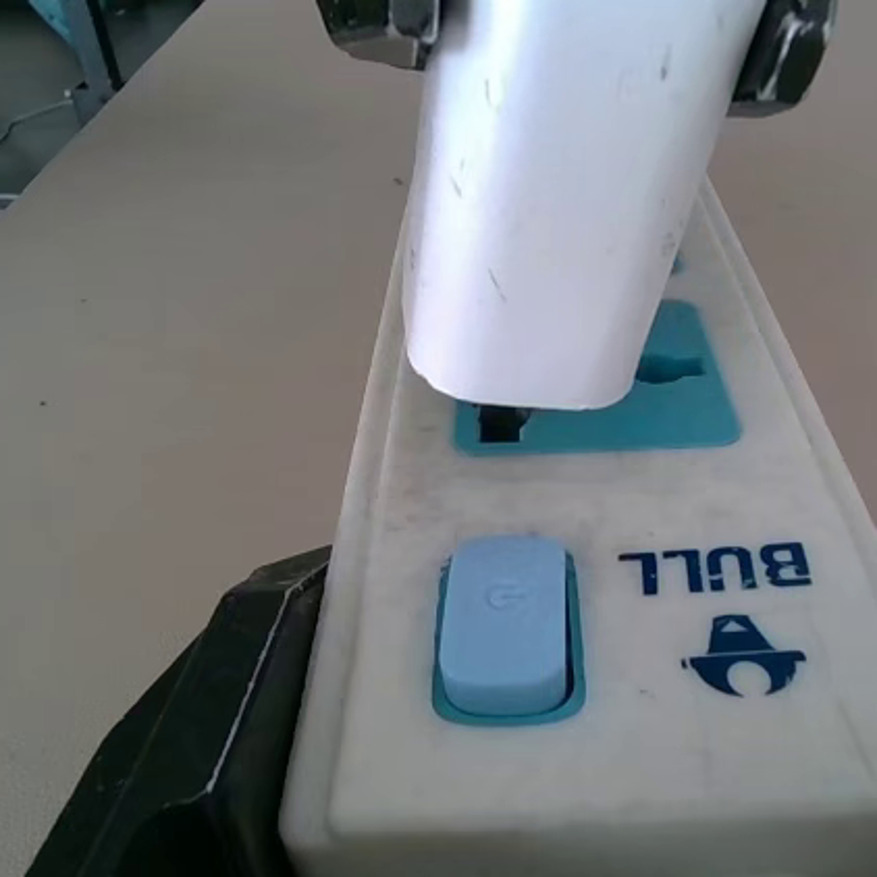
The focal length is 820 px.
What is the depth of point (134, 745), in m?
0.061
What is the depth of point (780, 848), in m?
0.064
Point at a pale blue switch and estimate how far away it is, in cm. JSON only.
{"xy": [506, 593], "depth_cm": 7.2}
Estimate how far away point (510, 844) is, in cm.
6.2
